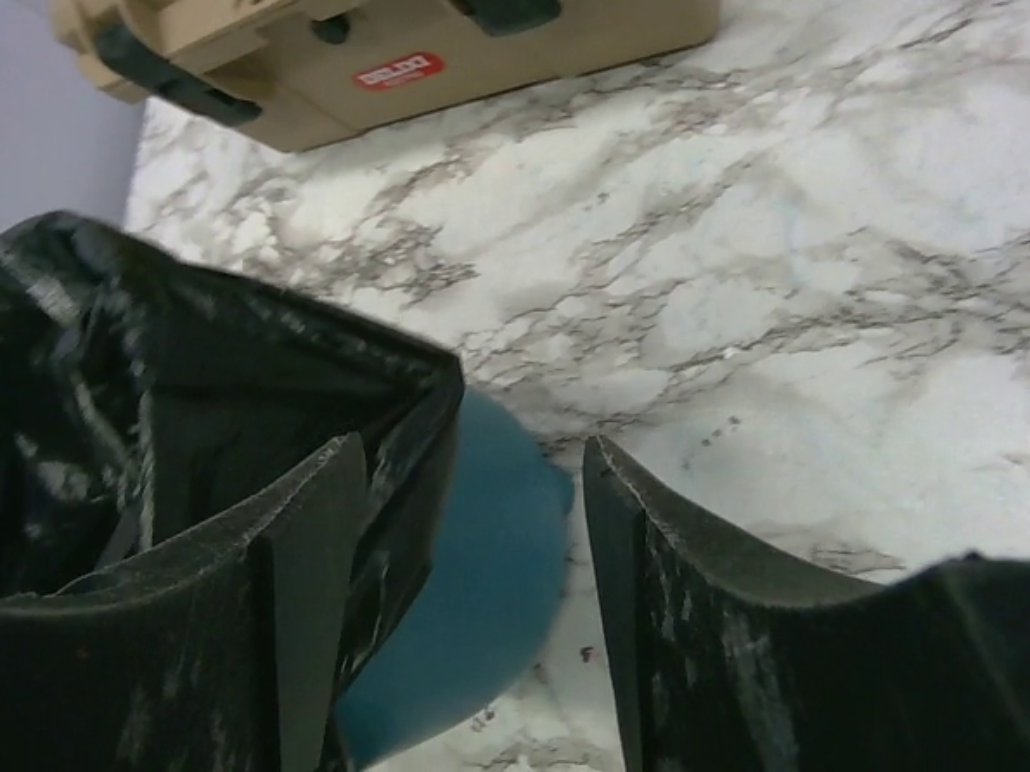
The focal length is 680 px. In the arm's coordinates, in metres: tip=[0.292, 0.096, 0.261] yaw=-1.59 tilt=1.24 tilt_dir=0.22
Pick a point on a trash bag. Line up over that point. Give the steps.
Trash bag: at (82, 392)
Spot straight below the gripper: (772, 514)
Gap right in the image ~ -0.143 m
Gap up in the image ~ 0.031 m
Image right, in the arm's axes = (cos(yaw), sin(yaw)) = (cos(-1.59), sin(-1.59)) = (-0.019, -1.000)
Image up, in the arm's axes = (-sin(yaw), cos(yaw)) = (1.000, -0.019)
Move = gap right * image right + gap up * image up = -0.143 * (-0.019, -1.000) + 0.031 * (1.000, -0.019) = (0.034, 0.142) m
New position = tip + move = (0.292, 0.096) + (0.034, 0.142) = (0.326, 0.238) m
Length of the move = sqrt(0.034**2 + 0.142**2) = 0.146 m
Lined up to begin with (within 0.02 m)? 0.146 >= 0.02, so no
